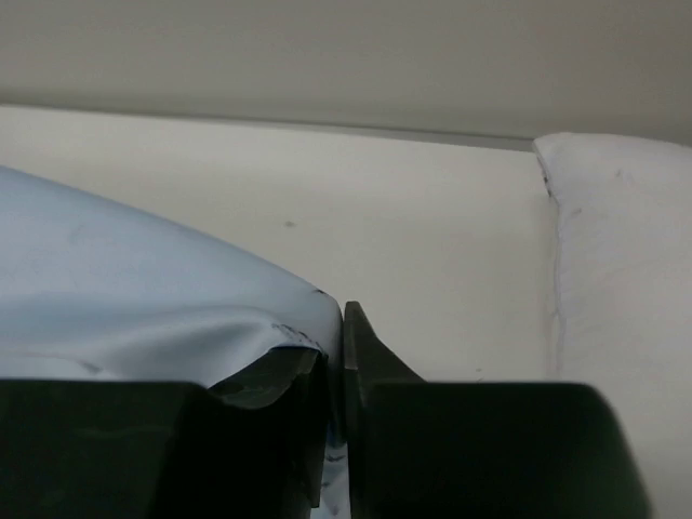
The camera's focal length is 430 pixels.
Is it the fabric at pixel column 130, row 281 or the spot at column 87, row 51 that's closer to the camera?
A. the spot at column 87, row 51 B. the fabric at pixel column 130, row 281
B.
From the fabric at pixel column 130, row 281, how far is the spot at column 349, row 195?
A. 18 cm B. 10 cm C. 6 cm D. 33 cm
D.
what depth is the spot at column 349, row 75 at
A. 23 cm B. 50 cm
B.
From this vantage point, how far off is the spot at column 397, row 123?
A. 80 cm B. 113 cm C. 56 cm
C.
